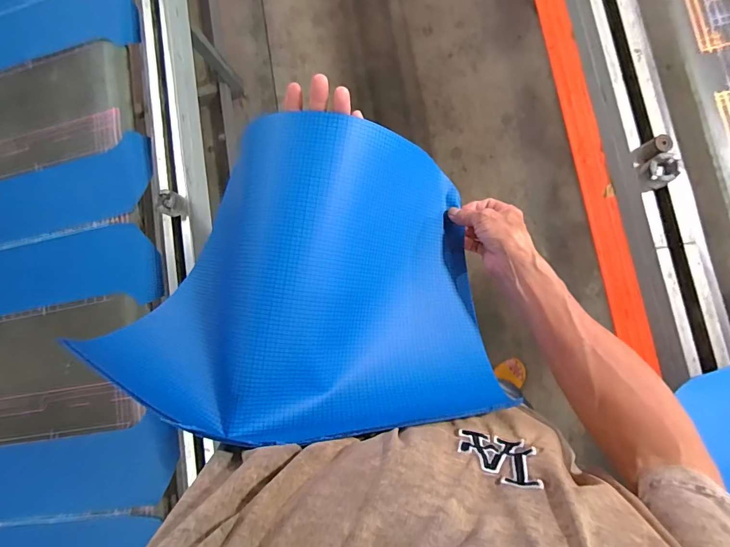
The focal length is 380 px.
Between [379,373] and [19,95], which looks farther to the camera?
[19,95]

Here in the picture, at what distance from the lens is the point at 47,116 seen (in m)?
0.75

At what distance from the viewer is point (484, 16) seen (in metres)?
1.29

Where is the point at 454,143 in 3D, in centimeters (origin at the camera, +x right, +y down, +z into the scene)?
(30.3, -44.1, 130.2)

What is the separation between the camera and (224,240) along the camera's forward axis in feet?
1.56

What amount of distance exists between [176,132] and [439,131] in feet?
3.01

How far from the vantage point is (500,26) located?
4.151 feet

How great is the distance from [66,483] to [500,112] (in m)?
1.43

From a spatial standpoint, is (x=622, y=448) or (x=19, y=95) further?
(x=19, y=95)

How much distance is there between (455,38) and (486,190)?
53.8cm

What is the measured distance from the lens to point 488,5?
128.5 centimetres

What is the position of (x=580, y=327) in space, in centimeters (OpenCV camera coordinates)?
(20.7, 5.2, 37.0)

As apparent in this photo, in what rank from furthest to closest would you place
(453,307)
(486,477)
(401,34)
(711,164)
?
1. (401,34)
2. (711,164)
3. (453,307)
4. (486,477)

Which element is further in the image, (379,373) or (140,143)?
(140,143)

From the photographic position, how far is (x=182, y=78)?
0.64 metres

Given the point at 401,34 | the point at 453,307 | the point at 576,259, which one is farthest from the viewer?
the point at 401,34

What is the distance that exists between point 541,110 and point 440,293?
102.0 centimetres

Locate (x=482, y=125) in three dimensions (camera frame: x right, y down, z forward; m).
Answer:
(0.391, -0.493, 1.283)

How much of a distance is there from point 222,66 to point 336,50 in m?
0.40

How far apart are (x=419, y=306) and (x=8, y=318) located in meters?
0.75

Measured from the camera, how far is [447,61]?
131.3cm

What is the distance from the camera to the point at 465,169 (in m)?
1.29

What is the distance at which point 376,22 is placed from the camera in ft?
4.51
